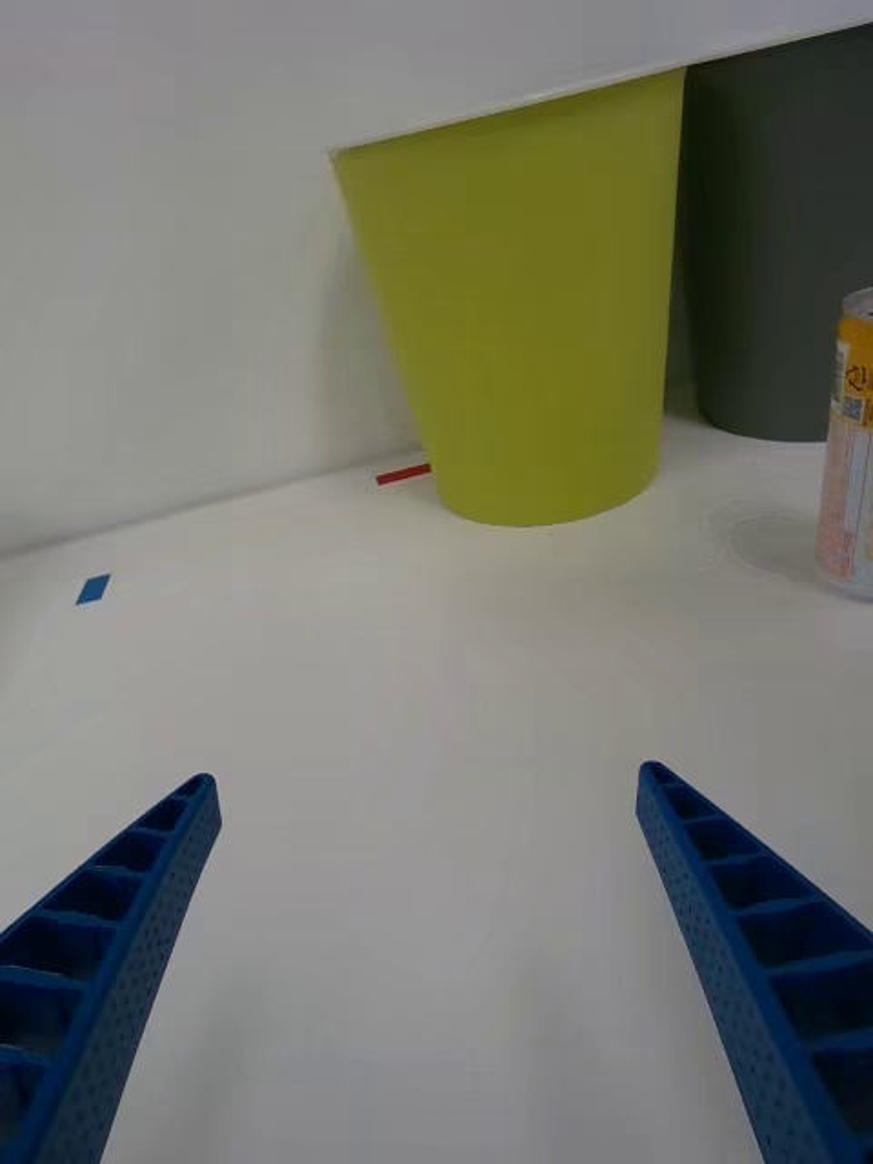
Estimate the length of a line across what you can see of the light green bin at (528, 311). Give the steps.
Actual span ~ 23.0 cm
Opposite edges: (506, 110), (603, 512)
Span in pixels = sqrt((603 - 506)**2 + (512 - 110)**2) = 414 px
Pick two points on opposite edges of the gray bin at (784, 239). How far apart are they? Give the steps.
Actual span ~ 22.6 cm
Opposite edges: (775, 48), (775, 439)
Span in pixels = 439 - 48 = 391 px
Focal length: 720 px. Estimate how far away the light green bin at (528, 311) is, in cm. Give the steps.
Distance from the camera = focal length * actual span / span in pixels = 720 * 23.0 / 414 = 40.0 cm
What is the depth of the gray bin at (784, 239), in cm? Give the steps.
Distance from the camera = focal length * actual span / span in pixels = 720 * 22.6 / 391 = 41.6 cm
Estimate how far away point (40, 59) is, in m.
0.43
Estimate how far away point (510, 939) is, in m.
0.22
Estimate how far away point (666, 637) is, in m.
0.34
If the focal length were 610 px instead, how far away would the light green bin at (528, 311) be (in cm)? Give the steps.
Distance from the camera = focal length * actual span / span in pixels = 610 * 23.0 / 414 = 33.9 cm
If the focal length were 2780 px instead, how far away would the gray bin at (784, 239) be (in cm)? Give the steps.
Distance from the camera = focal length * actual span / span in pixels = 2780 * 22.6 / 391 = 160.7 cm
